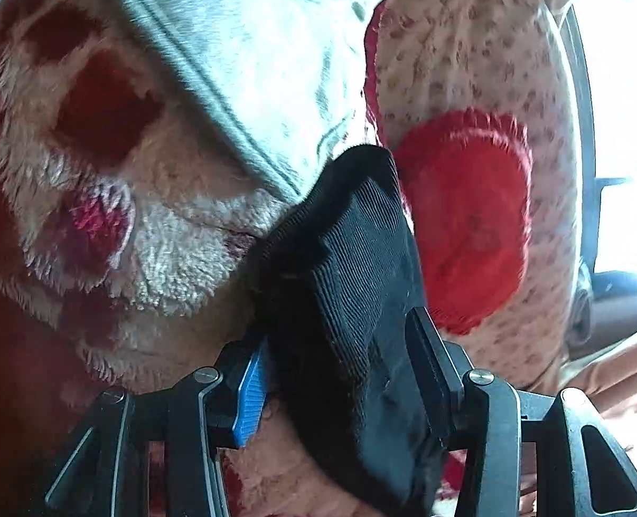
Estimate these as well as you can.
**Question:** Is the surface at (267, 462) farther from the camera than the surface at (468, 182)?
[A] Yes [B] No
**Answer:** B

**Question:** From where the camera sits, does the surface at (243, 486) lie nearer than the surface at (169, 210)?
[A] No [B] Yes
**Answer:** A

**Question:** Taking the surface at (250, 415) as the reference, how far behind it is the surface at (533, 147) in depth?
[A] 0.052m [B] 0.110m [C] 0.488m [D] 0.231m
**Answer:** C

**Question:** What depth would a depth sensor at the camera report for the surface at (297, 452)?
[A] 0.128m [B] 0.079m
**Answer:** A

**Question:** need distance the surface at (250, 415) to the surface at (533, 147)
[A] 0.512m [B] 0.741m
**Answer:** B

**Question:** how far between the surface at (169, 210) and the surface at (267, 462)
[A] 0.063m [B] 0.107m
**Answer:** B

